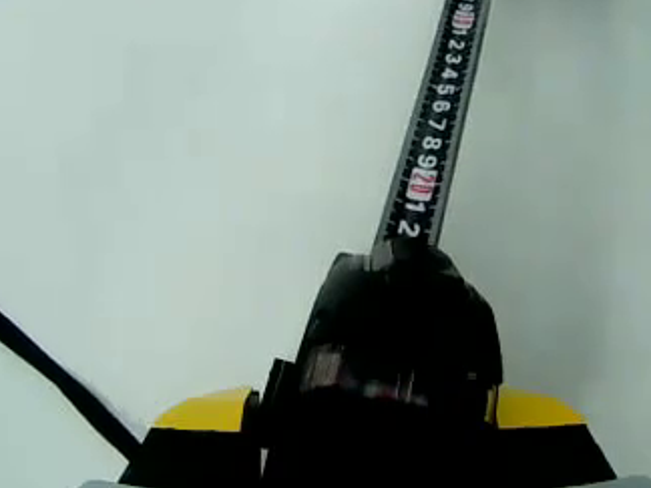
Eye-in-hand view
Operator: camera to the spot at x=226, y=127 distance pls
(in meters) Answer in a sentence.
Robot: The camera is separated from the spot at x=226, y=127 by 0.184 m.
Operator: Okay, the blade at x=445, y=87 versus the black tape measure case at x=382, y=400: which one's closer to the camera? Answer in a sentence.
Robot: Of the blade at x=445, y=87 and the black tape measure case at x=382, y=400, the shallower in depth is the black tape measure case.
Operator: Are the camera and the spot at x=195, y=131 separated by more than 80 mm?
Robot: Yes.
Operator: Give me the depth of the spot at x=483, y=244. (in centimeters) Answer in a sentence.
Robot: The camera sees the spot at x=483, y=244 at a depth of 17.1 cm.
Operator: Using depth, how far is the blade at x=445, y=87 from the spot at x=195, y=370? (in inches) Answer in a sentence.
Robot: The 3D distance between the blade at x=445, y=87 and the spot at x=195, y=370 comes to 6.5 in.
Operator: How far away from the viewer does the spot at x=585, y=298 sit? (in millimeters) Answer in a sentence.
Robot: The spot at x=585, y=298 has a depth from the camera of 165 mm.
